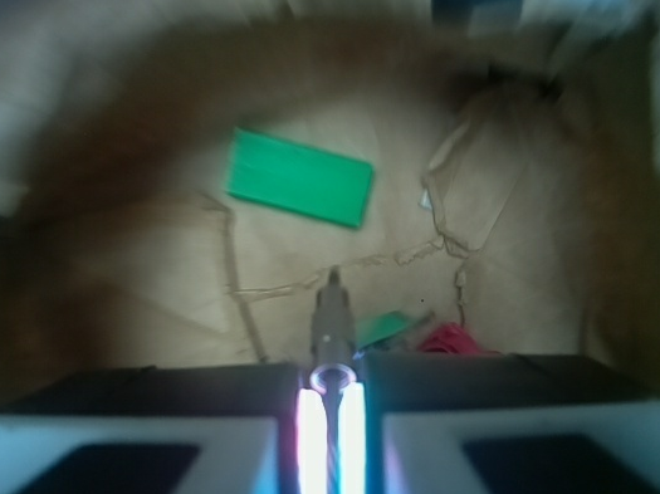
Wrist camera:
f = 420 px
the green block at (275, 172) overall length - 6 centimetres
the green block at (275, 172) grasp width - 3 centimetres
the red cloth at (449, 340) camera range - 18 centimetres
